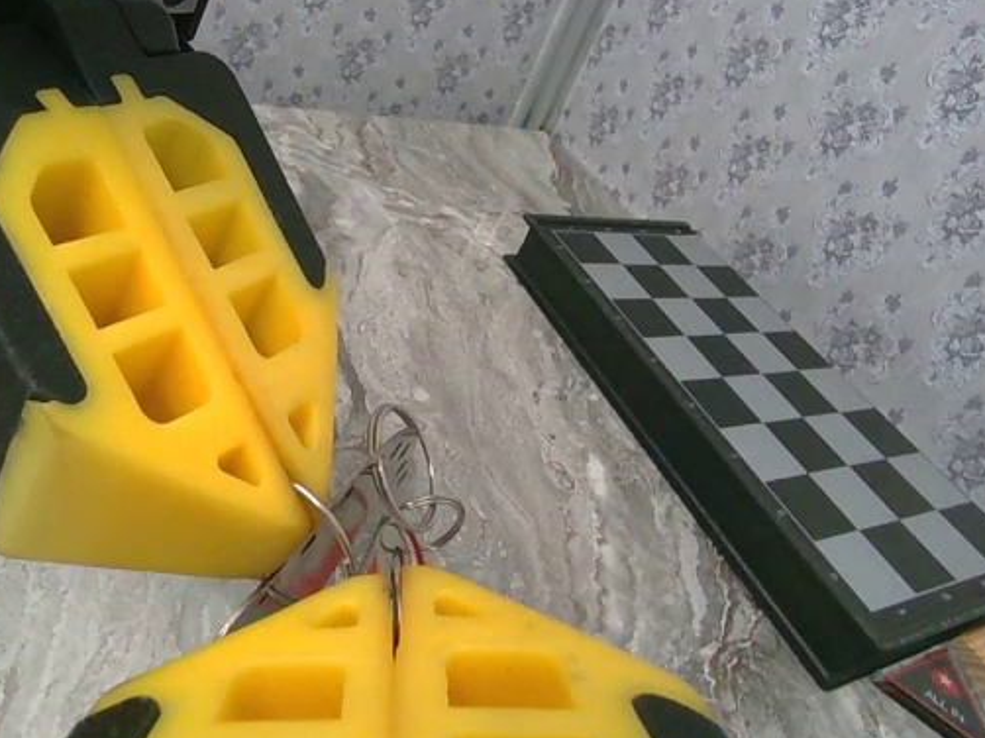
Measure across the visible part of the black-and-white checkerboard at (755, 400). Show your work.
Actual size: about 33.1 cm
Opposite edges: (570, 230), (966, 594)
Size in the image = sqrt((966 - 570)^2 + (594 - 230)^2) = 538 px
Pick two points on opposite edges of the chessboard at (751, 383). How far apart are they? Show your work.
Actual size: about 35.7 cm
Opposite edges: (631, 222), (942, 639)
Size in the image = sqrt((942 - 631)^2 + (639 - 222)^2) = 520 px
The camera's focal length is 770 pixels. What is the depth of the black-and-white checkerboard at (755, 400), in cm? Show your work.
Distance = focal length * actual size / size in the image = 770 * 33.1 / 538 = 47.4 cm
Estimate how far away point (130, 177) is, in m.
0.098
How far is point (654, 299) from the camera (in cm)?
55.1
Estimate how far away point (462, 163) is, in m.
0.721
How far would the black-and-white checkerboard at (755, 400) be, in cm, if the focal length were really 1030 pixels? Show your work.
Distance = focal length * actual size / size in the image = 1030 * 33.1 / 538 = 63.4 cm
